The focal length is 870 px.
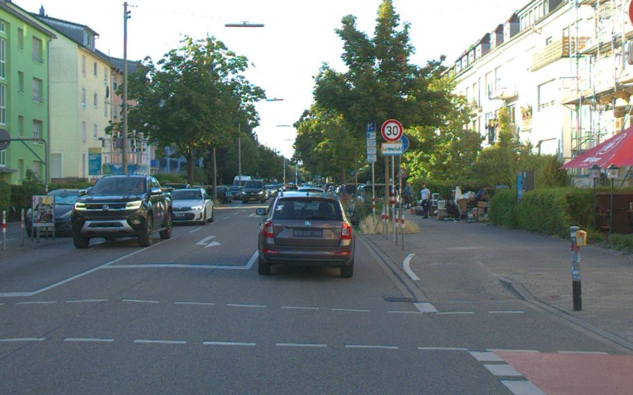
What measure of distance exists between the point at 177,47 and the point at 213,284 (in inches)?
1747

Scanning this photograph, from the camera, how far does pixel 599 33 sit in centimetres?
3737

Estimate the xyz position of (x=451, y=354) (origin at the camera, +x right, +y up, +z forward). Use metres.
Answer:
(1.27, -1.41, 8.22)

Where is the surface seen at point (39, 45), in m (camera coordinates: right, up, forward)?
(-19.62, 10.30, 61.85)

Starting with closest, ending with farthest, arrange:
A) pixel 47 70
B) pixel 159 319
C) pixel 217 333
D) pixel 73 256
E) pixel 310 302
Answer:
1. pixel 217 333
2. pixel 159 319
3. pixel 310 302
4. pixel 73 256
5. pixel 47 70

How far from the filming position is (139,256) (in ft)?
62.8

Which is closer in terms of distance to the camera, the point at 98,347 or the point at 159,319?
the point at 98,347

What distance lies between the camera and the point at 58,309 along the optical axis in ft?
35.6

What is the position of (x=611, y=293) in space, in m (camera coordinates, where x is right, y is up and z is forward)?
(4.41, -1.37, 13.04)

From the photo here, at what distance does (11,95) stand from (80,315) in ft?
159

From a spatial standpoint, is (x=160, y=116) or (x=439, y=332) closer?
(x=439, y=332)

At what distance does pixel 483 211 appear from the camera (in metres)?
35.8

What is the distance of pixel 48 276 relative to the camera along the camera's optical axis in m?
15.4

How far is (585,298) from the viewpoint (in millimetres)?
12809

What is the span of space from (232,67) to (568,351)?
49.1 metres

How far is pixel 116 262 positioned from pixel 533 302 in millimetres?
8795

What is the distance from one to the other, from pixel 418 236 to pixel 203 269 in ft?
38.8

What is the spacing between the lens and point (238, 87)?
181 feet

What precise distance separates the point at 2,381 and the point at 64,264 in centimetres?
1119

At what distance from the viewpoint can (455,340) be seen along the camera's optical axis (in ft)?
30.2

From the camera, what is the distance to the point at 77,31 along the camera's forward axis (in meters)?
76.6

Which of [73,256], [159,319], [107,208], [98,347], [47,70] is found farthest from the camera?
[47,70]

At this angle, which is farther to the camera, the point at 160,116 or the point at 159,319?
the point at 160,116
